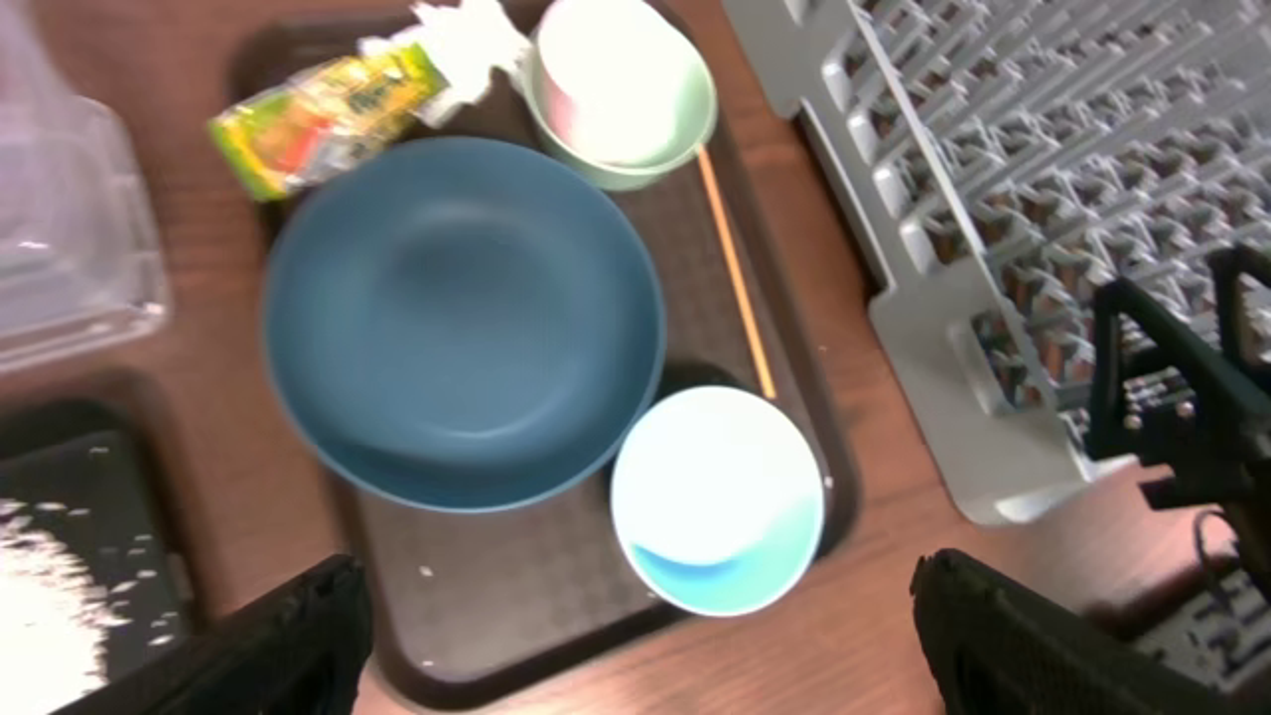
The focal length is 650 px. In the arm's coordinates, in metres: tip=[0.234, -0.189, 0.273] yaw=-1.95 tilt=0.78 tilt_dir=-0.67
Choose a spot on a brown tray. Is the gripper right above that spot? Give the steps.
Brown tray: at (509, 588)
Spot straight below the gripper: (495, 555)
Error right in the picture: about 0.009 m
Error up in the picture: about -0.018 m
Picture right, in the arm's axes = (cos(yaw), sin(yaw)) = (cos(-1.95), sin(-1.95)) = (-0.370, -0.929)
Picture up, in the arm's axes = (-sin(yaw), cos(yaw)) = (0.929, -0.370)
Move = error right * picture right + error up * picture up = 0.009 * (-0.370, -0.929) + (-0.018) * (0.929, -0.370) = (-0.020, -0.002) m
New position = tip + move = (0.234, -0.189) + (-0.020, -0.002) = (0.214, -0.191) m
Length of the move = sqrt((-0.020)^2 + (-0.002)^2) = 0.02010 m
Lined up (within 0.02 m)? 0.02010 >= 0.02, so no
